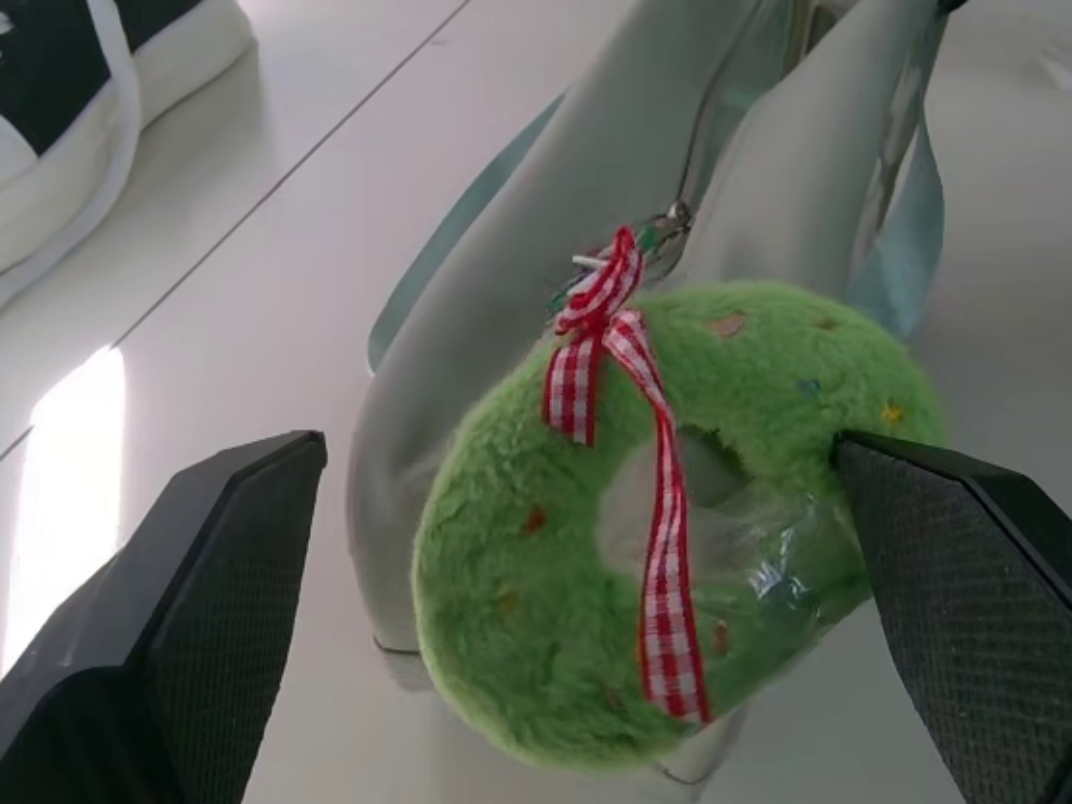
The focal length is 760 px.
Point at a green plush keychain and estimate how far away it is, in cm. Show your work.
Location: (585, 652)
Edges: (480, 732), (835, 302)
Span in the image = sqrt((835 - 480)^2 + (732 - 302)^2) = 558 px
Physical span ≈ 7.8 cm
Distance = focal length * physical span / span in the image = 760 * 7.8 / 558 = 10.6 cm
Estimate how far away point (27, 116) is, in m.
0.332
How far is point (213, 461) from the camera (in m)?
0.083
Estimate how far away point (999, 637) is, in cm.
6.9
